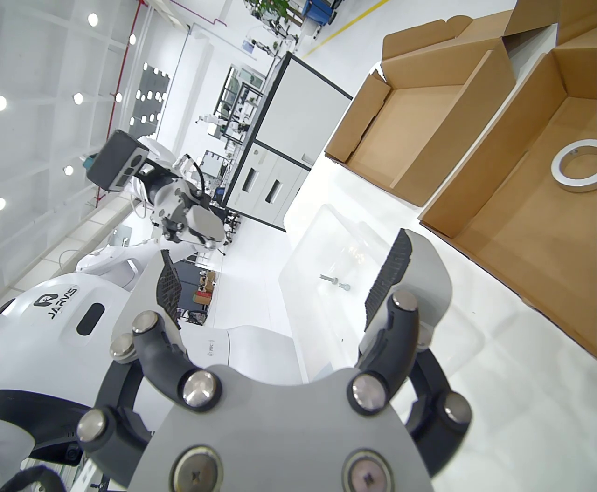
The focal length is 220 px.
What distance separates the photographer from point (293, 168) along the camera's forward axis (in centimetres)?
115.3

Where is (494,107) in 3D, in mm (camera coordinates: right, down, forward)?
(287, -180, 278)

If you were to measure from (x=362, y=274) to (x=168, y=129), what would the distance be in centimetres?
644.7

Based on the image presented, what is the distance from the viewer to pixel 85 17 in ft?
10.823

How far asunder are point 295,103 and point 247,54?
5.472 metres

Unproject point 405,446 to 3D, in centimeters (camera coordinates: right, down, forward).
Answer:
(2.8, 4.8, 4.8)

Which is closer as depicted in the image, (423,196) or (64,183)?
(423,196)

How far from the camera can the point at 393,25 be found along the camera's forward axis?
1913 mm

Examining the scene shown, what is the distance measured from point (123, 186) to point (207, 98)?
622.7cm

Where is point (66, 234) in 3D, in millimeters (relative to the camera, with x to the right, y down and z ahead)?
(-4997, -118, 4989)

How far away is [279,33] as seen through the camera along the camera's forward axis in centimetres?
428.6

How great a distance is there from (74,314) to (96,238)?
20.656 feet

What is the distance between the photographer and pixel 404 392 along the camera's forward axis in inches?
10.62

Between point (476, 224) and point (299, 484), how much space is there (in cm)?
32.6

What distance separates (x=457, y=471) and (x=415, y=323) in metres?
0.269

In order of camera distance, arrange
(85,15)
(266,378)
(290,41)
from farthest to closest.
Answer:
(290,41) > (85,15) > (266,378)

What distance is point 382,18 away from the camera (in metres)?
2.145

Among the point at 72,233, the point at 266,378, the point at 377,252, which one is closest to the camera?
the point at 377,252

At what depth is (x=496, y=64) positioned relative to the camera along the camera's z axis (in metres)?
0.250

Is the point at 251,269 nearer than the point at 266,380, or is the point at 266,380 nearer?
the point at 266,380

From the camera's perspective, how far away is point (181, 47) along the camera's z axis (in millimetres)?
4862

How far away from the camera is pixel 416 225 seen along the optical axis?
0.341 m

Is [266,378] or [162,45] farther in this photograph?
[162,45]
